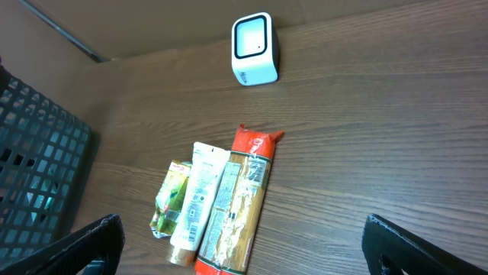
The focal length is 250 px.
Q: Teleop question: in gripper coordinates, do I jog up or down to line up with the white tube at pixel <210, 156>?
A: In the gripper's frame, pointing straight at the white tube at pixel <210, 156> requires the gripper to move down.
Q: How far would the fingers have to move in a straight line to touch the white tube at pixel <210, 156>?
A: From the end effector fingertips to the white tube at pixel <210, 156> it is 376 mm.
